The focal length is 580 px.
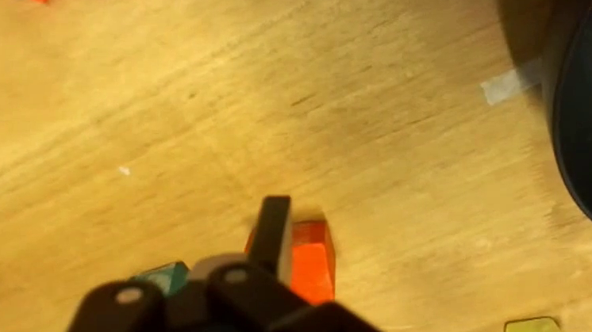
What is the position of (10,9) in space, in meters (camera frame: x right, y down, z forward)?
(-0.109, -0.061, 0.237)

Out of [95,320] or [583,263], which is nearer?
[95,320]

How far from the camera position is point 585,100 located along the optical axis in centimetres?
23.3

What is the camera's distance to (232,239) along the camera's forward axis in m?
0.309

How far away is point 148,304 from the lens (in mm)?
105

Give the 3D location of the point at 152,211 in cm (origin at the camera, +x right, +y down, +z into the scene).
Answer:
(-7.1, 2.3, 29.9)

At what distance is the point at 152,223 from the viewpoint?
0.995 feet

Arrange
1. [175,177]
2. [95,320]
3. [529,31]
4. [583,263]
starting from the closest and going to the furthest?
[95,320], [529,31], [175,177], [583,263]

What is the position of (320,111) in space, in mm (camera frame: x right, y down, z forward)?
(11, -24, 260)

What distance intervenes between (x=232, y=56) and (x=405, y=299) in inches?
7.04

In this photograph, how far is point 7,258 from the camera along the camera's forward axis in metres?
0.322

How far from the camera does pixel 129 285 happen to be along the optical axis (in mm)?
109

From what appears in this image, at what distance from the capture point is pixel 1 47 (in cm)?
24.7

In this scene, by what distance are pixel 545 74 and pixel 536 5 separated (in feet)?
0.172

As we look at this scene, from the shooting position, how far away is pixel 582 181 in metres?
0.211

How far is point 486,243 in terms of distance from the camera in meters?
0.308

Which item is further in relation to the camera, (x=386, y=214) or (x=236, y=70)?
(x=386, y=214)

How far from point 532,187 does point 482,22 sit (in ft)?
0.317

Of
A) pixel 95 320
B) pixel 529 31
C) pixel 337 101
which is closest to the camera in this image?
pixel 95 320

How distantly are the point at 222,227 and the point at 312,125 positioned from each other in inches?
3.08

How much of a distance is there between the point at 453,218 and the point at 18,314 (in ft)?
0.829

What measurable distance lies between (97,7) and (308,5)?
8.2 cm

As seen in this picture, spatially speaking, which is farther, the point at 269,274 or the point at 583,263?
the point at 583,263
